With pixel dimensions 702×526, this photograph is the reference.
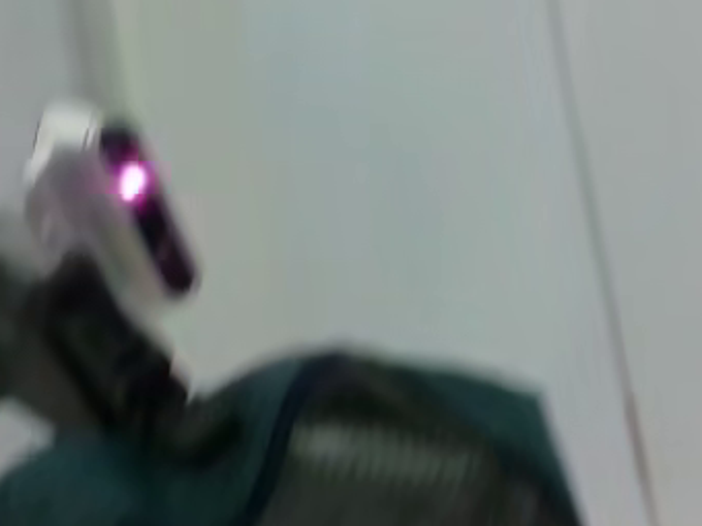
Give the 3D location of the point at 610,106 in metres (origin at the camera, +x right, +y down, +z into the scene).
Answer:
(0.140, -0.086, 0.694)

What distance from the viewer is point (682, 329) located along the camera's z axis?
0.68 metres

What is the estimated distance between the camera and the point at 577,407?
756 millimetres

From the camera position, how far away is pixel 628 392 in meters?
0.72

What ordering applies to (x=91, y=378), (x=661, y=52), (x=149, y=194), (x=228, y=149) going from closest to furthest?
1. (x=91, y=378)
2. (x=149, y=194)
3. (x=661, y=52)
4. (x=228, y=149)

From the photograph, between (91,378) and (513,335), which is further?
(513,335)

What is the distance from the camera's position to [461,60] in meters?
0.79

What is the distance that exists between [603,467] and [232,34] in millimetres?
512

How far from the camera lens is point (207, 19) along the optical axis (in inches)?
43.35

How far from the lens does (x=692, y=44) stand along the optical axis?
25.18 inches

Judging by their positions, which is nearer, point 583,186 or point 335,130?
point 583,186

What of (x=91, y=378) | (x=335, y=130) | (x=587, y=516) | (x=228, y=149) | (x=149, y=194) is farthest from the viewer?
(x=228, y=149)

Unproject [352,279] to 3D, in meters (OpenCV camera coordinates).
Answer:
(0.001, 0.013, 0.950)

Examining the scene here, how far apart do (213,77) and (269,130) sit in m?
0.11

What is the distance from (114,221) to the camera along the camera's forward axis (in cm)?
54.6

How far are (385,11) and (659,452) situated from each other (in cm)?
34.6

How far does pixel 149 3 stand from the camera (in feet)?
3.98

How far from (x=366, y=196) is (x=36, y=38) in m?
0.64

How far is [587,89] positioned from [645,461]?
0.21 m

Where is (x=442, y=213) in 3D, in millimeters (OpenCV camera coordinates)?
(61, -33, 837)

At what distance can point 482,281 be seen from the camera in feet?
2.67

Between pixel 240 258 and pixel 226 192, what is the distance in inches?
2.43
